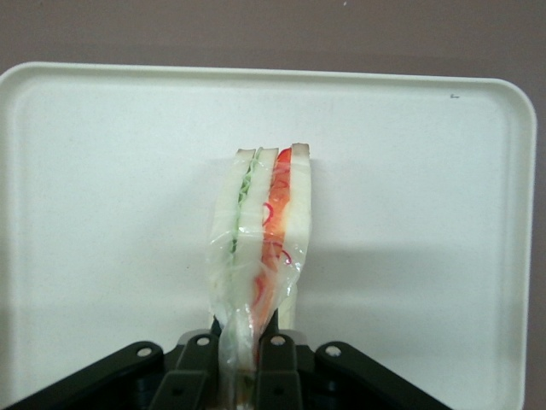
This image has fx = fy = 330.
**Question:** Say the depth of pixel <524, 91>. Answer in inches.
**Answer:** 10

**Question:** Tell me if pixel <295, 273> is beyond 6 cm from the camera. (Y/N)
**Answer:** Y

